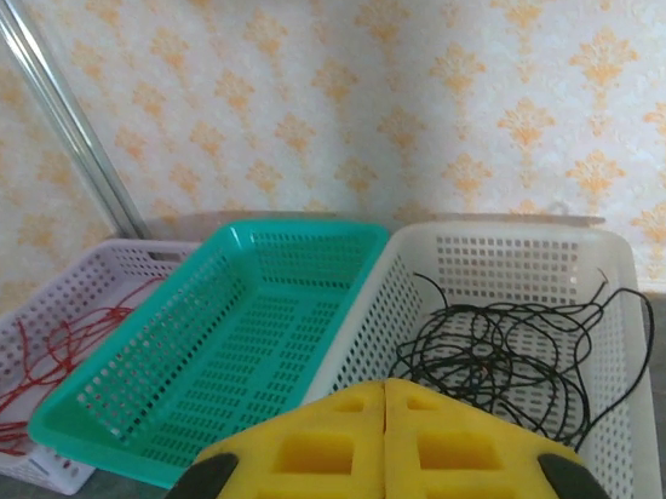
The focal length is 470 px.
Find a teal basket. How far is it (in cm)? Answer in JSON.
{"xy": [220, 353], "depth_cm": 61.1}
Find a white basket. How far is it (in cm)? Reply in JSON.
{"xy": [484, 264], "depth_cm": 57.6}
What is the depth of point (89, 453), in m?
0.396
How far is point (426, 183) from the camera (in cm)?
58.9
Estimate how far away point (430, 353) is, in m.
0.541
